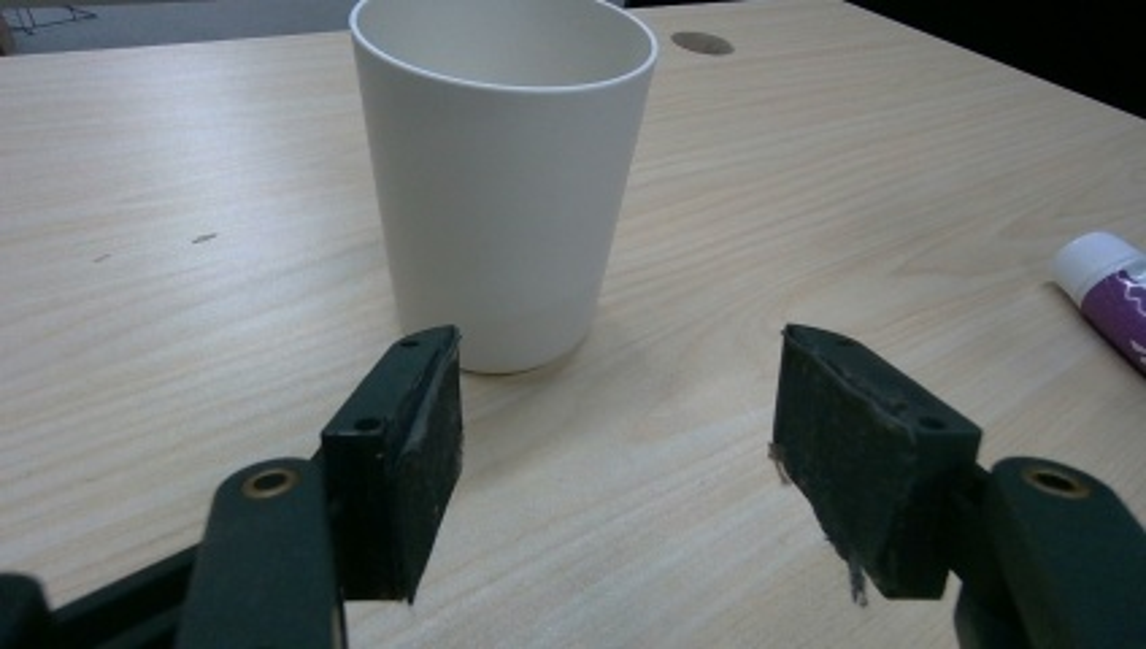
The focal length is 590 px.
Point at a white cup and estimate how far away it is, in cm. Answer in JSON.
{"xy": [541, 141], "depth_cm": 12.8}
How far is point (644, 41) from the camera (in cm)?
15.3
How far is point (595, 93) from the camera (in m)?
0.125
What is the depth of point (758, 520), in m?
0.164
